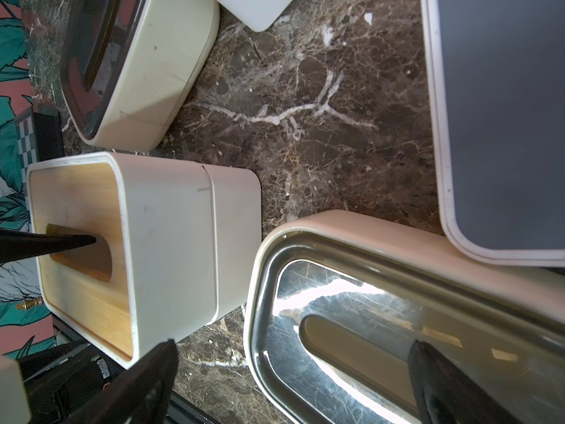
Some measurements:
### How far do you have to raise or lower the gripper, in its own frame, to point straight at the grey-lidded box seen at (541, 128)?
Up by 7.6 cm.

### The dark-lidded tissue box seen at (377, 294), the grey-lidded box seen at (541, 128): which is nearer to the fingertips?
The dark-lidded tissue box.

